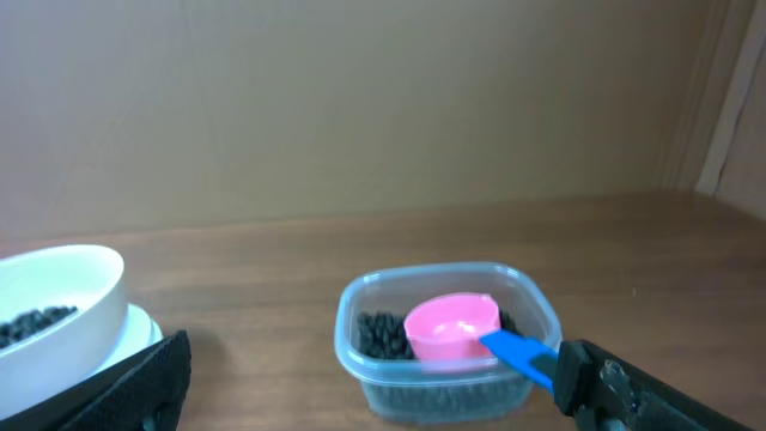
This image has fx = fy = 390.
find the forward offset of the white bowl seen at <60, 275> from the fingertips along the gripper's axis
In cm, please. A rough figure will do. 24 cm
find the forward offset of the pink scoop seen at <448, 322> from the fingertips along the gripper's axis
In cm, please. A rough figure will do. 19 cm
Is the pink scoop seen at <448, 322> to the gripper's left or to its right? right
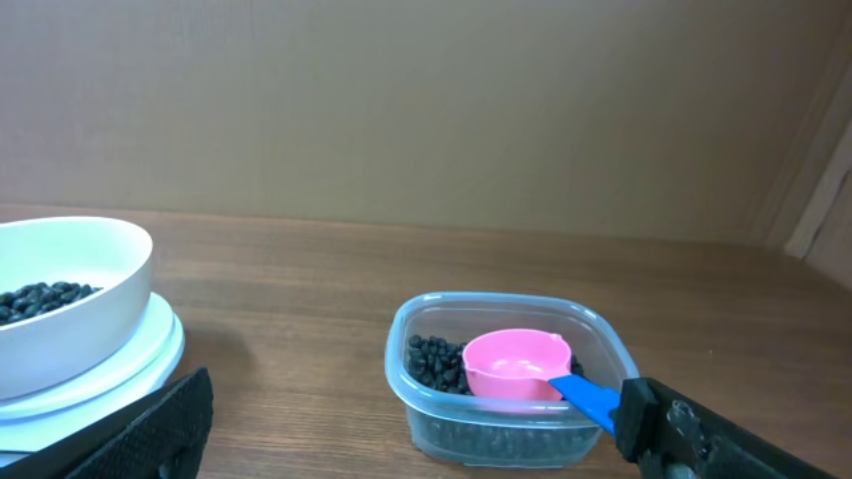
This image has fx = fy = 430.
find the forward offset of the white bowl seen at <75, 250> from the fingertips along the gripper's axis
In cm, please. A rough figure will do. 25 cm
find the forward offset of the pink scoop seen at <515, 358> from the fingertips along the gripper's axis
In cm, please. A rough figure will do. 19 cm
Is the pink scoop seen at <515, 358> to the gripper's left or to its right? right
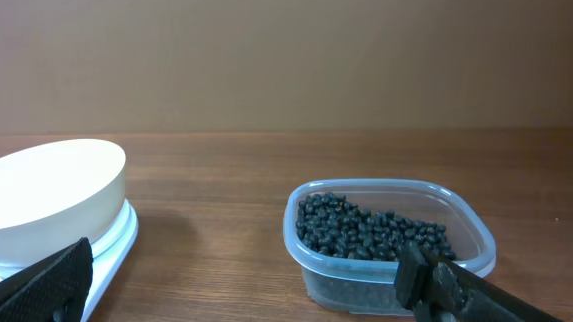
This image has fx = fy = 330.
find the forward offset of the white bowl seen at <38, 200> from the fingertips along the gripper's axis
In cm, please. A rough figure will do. 24 cm
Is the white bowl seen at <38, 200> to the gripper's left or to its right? left
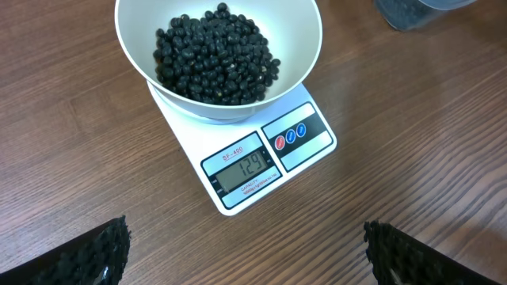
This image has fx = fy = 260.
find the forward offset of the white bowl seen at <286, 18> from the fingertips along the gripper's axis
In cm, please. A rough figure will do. 22 cm
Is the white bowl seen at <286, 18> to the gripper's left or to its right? right
